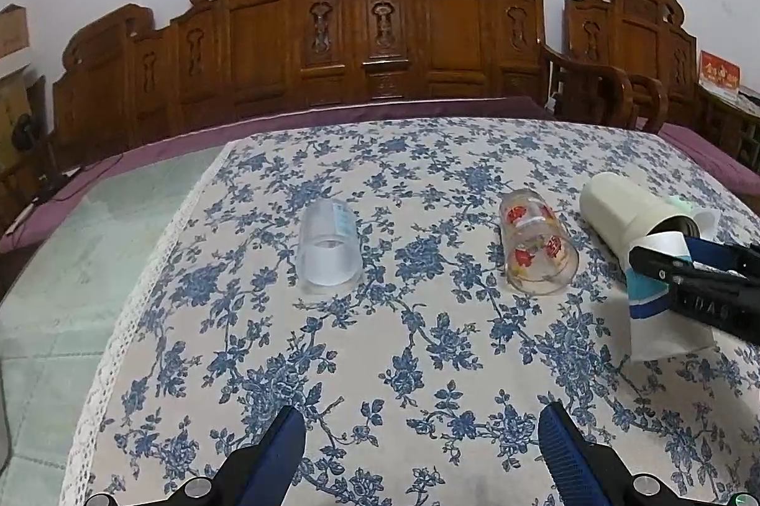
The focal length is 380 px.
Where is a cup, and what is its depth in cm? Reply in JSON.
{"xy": [329, 259], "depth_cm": 32.8}
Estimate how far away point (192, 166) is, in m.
0.588
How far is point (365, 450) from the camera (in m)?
0.235
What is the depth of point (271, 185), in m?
0.496
